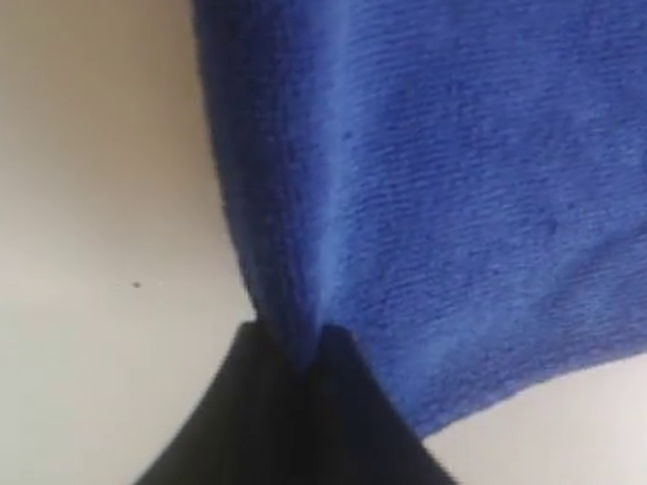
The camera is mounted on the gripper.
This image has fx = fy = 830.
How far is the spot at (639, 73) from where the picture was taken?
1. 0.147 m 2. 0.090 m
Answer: 1
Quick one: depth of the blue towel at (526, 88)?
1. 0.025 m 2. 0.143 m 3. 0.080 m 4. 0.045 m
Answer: 2
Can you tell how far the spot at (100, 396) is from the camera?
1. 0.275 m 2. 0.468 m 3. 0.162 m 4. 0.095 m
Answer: 3
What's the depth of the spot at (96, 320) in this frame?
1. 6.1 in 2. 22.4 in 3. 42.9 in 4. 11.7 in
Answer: 1
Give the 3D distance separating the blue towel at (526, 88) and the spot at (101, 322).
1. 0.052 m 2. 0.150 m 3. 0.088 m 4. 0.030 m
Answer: 3
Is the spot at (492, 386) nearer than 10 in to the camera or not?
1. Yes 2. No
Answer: 1
